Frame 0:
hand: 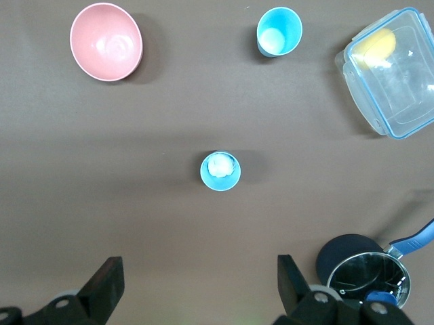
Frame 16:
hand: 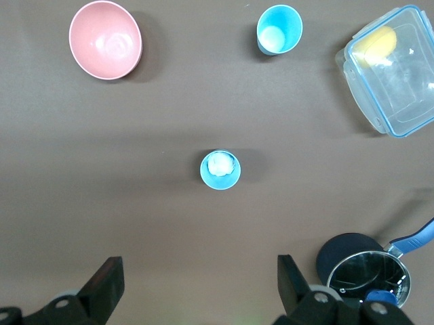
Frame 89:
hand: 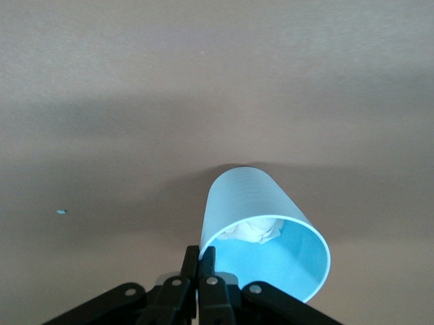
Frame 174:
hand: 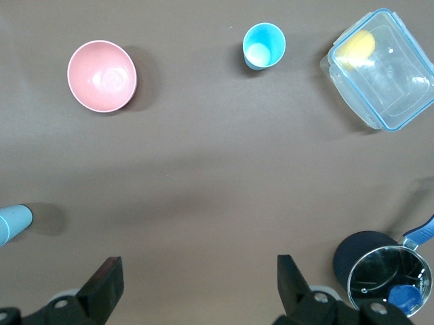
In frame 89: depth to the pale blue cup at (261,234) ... 203 millimeters
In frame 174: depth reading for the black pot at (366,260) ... 556 millimeters
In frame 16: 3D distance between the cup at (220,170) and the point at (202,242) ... 188 millimeters
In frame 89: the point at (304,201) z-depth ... 231 millimeters
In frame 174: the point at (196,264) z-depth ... 619 millimeters
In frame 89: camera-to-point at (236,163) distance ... 222 millimeters
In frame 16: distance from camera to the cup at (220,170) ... 555 millimeters
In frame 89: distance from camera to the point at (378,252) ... 245 millimeters
